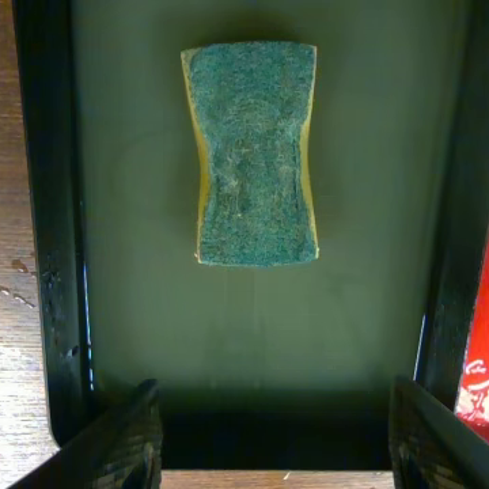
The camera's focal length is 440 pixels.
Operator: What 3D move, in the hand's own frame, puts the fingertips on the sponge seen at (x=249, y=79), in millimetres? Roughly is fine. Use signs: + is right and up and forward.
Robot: [-12, 54, 117]
